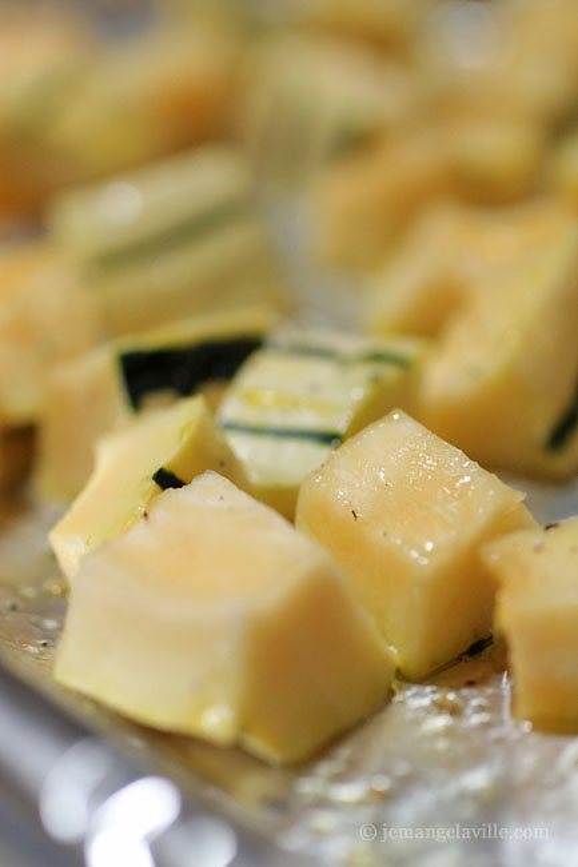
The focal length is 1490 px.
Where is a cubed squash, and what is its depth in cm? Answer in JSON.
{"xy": [223, 627], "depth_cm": 14.0}
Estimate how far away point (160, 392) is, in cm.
18.9
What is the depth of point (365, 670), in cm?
15.0
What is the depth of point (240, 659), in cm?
14.0
